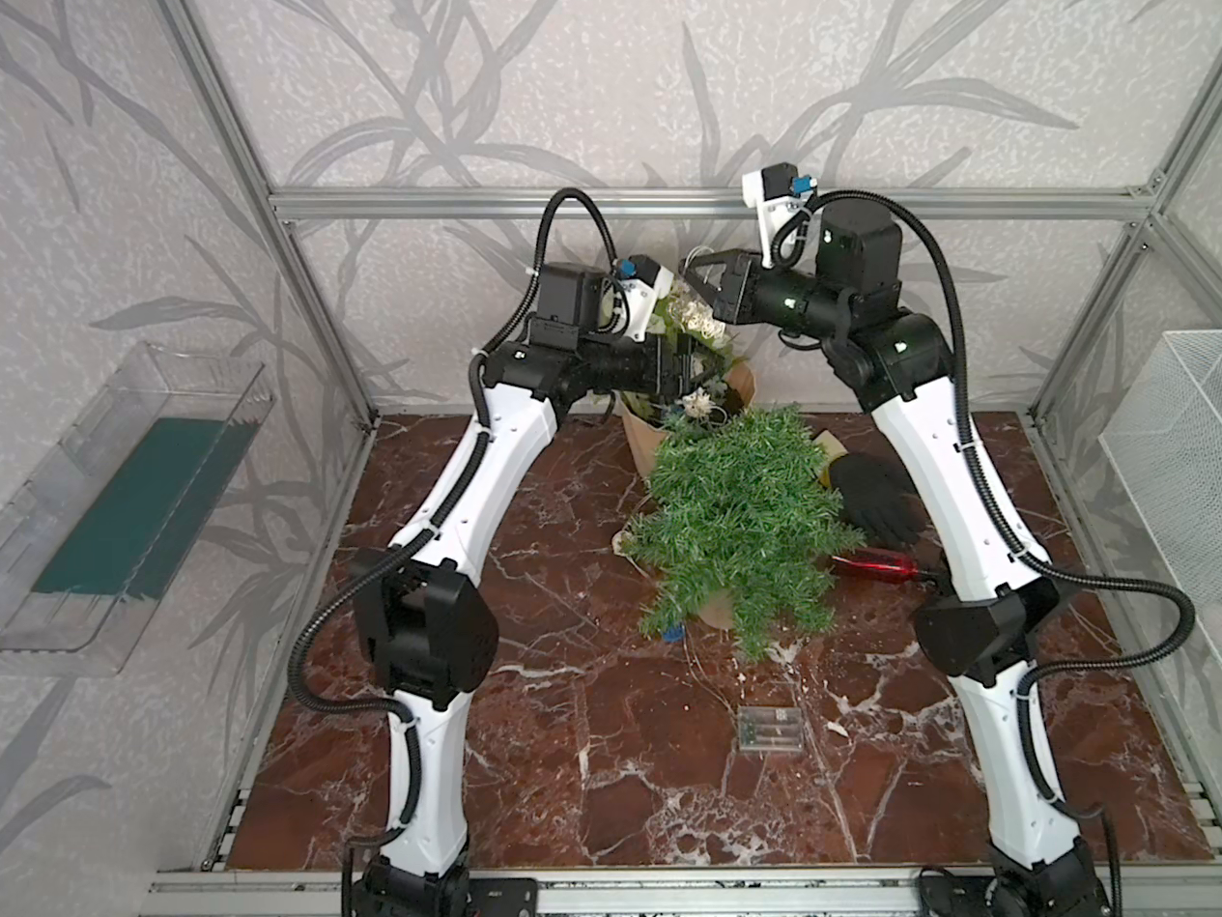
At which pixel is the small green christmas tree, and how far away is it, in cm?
(743, 531), 75.9 cm
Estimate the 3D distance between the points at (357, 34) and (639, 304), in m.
0.464
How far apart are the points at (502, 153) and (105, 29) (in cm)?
41.3
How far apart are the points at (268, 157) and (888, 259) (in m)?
0.814
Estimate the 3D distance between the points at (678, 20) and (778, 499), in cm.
56.2
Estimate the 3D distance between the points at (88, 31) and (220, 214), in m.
0.227
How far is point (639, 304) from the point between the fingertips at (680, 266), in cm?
6.6
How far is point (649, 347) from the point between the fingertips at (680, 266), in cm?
8.9
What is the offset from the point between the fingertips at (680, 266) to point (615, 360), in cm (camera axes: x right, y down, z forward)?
-6.8, 9.7, 0.7
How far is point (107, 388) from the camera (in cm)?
71.0
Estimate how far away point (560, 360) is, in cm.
64.3
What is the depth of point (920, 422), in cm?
57.9
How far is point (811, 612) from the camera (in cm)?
86.8
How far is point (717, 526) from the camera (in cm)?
74.8
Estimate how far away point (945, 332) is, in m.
0.597
